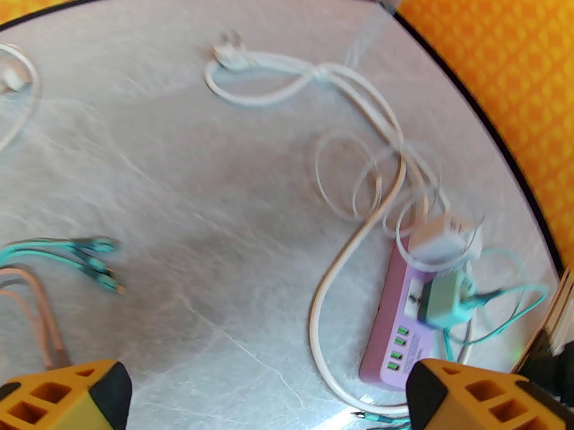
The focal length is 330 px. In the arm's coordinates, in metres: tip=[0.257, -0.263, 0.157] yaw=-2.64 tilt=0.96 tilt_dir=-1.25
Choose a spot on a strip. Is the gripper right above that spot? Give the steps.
Strip: pixel (390, 330)
Going straight down, the gripper lands at: (192, 365)
Error right in the image ≈ 0.151 m
Error up in the image ≈ 0.021 m
Image right, in the arm's axes = (cos(yaw), sin(yaw)) = (cos(-2.64), sin(-2.64)) = (-0.877, -0.481)
Image up, in the arm's axes = (-sin(yaw), cos(yaw)) = (0.481, -0.877)
Move = error right * image right + error up * image up = 0.151 * (-0.877, -0.481) + 0.021 * (0.481, -0.877) = (-0.122, -0.091) m
New position = tip + move = (0.257, -0.263) + (-0.122, -0.091) = (0.135, -0.354) m
Length of the move = sqrt((-0.122)^2 + (-0.091)^2) = 0.152 m
Lined up (within 0.02 m)? 0.152 >= 0.02, so no
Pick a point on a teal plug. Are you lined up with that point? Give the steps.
Teal plug: pixel (442, 301)
Going straight down, the gripper lands at: (192, 365)
Error right in the image ≈ 0.181 m
Error up in the image ≈ 0.035 m
Image right, in the arm's axes = (cos(yaw), sin(yaw)) = (cos(-2.64), sin(-2.64)) = (-0.877, -0.481)
Image up, in the arm's axes = (-sin(yaw), cos(yaw)) = (0.481, -0.877)
Move = error right * image right + error up * image up = 0.181 * (-0.877, -0.481) + 0.035 * (0.481, -0.877) = (-0.142, -0.118) m
New position = tip + move = (0.257, -0.263) + (-0.142, -0.118) = (0.115, -0.381) m
Length of the move = sqrt((-0.142)^2 + (-0.118)^2) = 0.185 m
Lined up (within 0.02 m)? 0.185 >= 0.02, so no
